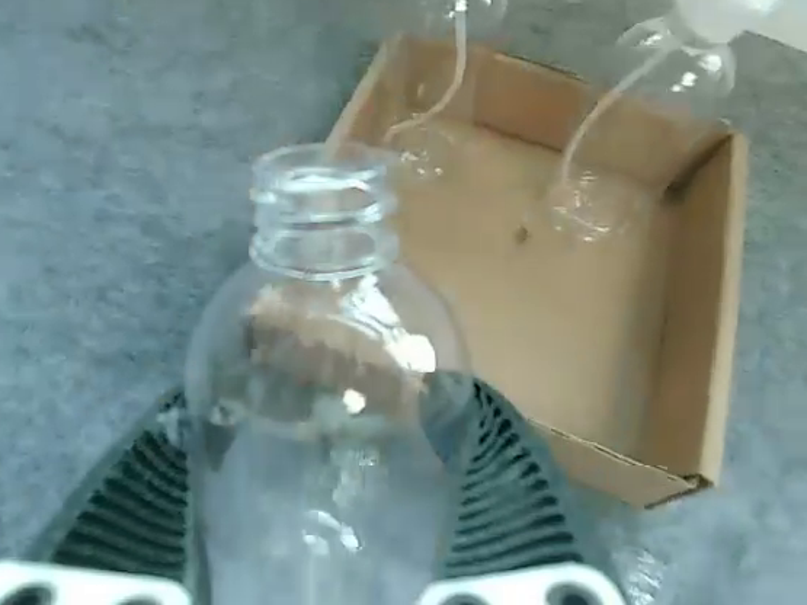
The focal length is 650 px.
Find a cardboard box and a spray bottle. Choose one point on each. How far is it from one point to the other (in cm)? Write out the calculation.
Cardboard box: pixel (605, 336), depth ≈ 26.0 cm
Spray bottle: pixel (672, 63), depth ≈ 21.4 cm
Offset across the image ≈ 9.5 cm
Depth offset = 26.0 - 21.4 = 4.6 cm
Total distance = sqrt(offset across the image^2 + depth offset^2) = sqrt(9.5^2 + 4.6^2) = 10.6 cm
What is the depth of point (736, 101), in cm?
34.3
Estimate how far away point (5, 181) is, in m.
0.279
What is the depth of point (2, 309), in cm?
24.7
